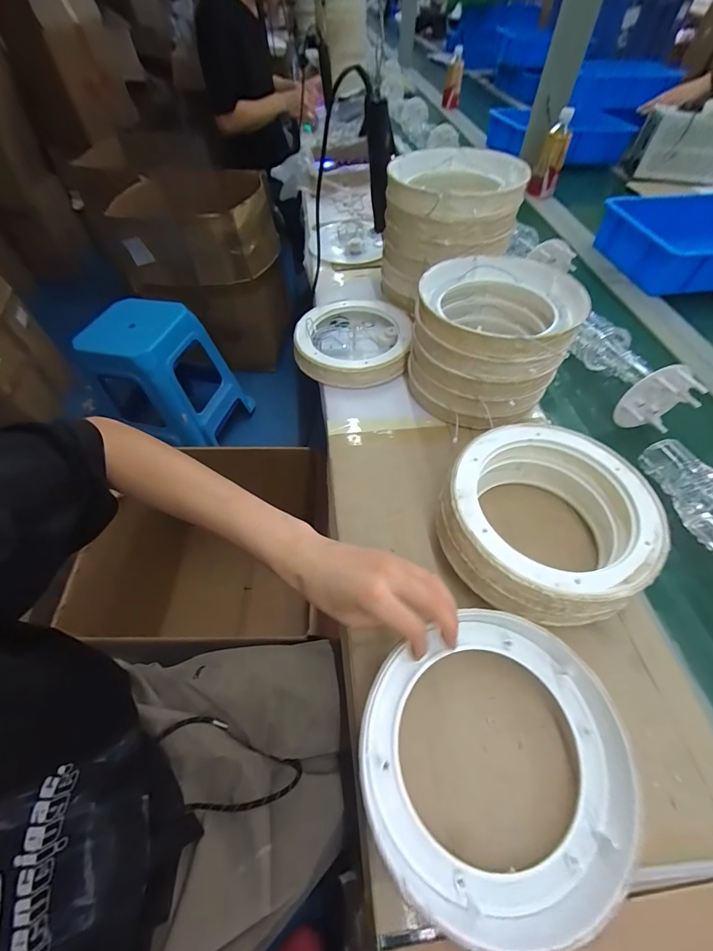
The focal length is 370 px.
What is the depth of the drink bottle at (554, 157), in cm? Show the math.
Opposite edges: (569, 106), (537, 198)
Physical size ≈ 26.6 cm
Size in the image = sqrt((569 - 537)^2 + (198 - 106)^2) = 97 px
Depth = focal length * physical size / size in the image = 370 * 26.6 / 97 = 101.5 cm
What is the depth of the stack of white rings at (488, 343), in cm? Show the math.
Opposite edges: (414, 310), (591, 310)
Physical size ≈ 26.1 cm
Size in the image = 591 - 414 = 177 px
Depth = focal length * physical size / size in the image = 370 * 26.1 / 177 = 54.6 cm
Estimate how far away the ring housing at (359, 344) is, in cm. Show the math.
Opposite edges: (293, 342), (411, 342)
Physical size ≈ 20.9 cm
Size in the image = 411 - 293 = 118 px
Depth = focal length * physical size / size in the image = 370 * 20.9 / 118 = 65.5 cm
